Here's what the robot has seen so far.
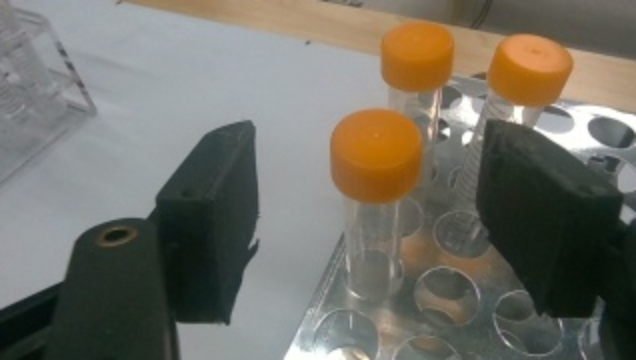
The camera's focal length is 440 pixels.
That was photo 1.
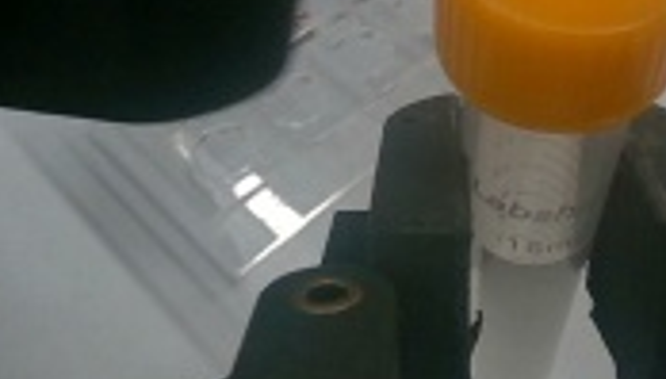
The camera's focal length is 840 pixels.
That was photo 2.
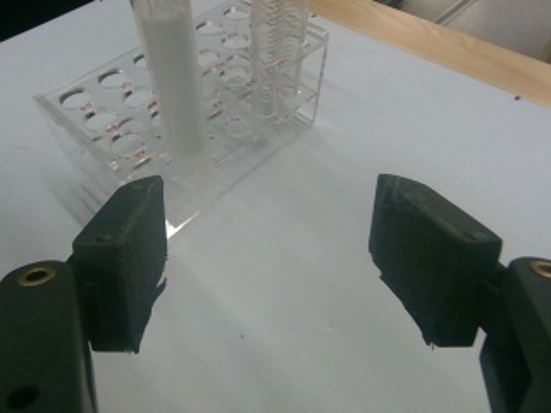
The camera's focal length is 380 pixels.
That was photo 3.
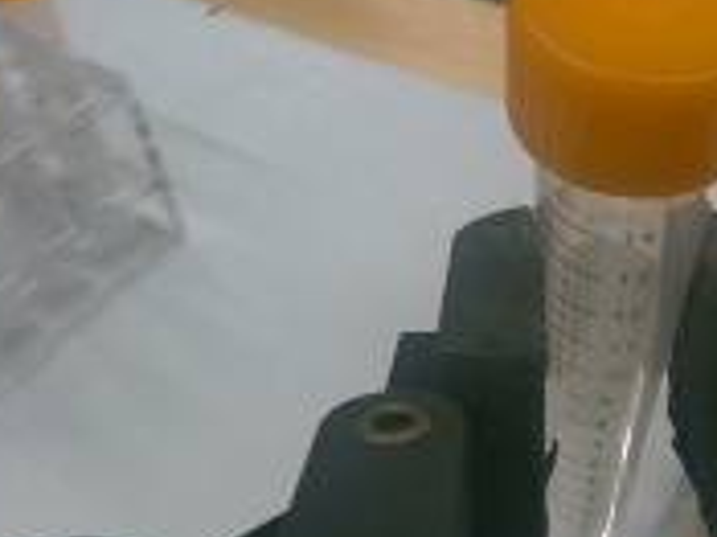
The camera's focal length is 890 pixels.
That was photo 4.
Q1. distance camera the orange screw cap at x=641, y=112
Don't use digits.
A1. six centimetres

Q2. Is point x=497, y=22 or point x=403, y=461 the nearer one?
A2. point x=403, y=461

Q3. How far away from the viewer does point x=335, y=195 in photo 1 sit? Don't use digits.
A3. twenty-five centimetres

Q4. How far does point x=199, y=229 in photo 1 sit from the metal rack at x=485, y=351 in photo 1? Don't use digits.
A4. nine centimetres

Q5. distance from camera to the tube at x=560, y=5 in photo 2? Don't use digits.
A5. five centimetres

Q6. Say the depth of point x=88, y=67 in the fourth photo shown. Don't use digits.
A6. thirty-two centimetres

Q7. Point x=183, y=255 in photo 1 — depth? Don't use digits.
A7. eight centimetres

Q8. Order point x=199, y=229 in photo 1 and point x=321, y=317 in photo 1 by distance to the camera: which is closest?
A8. point x=199, y=229 in photo 1

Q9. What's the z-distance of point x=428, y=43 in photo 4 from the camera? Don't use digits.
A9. forty-eight centimetres

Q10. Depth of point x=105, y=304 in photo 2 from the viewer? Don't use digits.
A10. twenty-four centimetres

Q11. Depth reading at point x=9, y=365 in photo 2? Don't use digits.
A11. twenty-four centimetres

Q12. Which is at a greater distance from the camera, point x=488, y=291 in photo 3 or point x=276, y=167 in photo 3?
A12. point x=276, y=167 in photo 3

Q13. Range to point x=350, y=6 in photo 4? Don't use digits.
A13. fifty-one centimetres

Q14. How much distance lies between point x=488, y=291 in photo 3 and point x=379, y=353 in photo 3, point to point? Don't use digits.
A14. thirteen centimetres

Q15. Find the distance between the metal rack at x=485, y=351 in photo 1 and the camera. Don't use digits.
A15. twelve centimetres

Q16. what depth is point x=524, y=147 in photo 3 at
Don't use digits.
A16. twenty-eight centimetres

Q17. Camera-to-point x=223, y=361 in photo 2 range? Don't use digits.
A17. twenty-three centimetres

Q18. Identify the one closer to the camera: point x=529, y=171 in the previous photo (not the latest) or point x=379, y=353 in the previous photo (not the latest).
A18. point x=379, y=353 in the previous photo (not the latest)

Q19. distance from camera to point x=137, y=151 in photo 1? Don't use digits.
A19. twenty-eight centimetres

